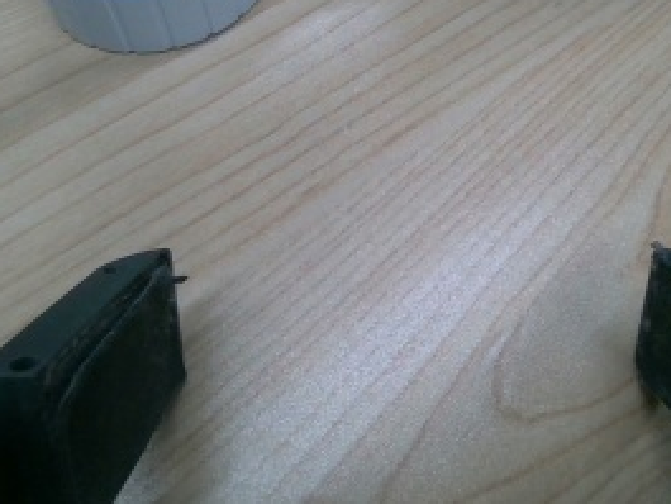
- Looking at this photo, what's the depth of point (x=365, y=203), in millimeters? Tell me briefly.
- Point (x=365, y=203) appears at a camera distance of 114 millimeters.
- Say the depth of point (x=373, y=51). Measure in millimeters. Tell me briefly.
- Point (x=373, y=51) lies at roughly 135 millimeters from the camera.
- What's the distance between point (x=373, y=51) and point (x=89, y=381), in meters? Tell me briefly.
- Point (x=89, y=381) lies at a distance from point (x=373, y=51) of about 0.102 meters.
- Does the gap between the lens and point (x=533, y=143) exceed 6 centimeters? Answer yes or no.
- yes
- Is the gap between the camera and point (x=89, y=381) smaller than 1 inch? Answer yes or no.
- no
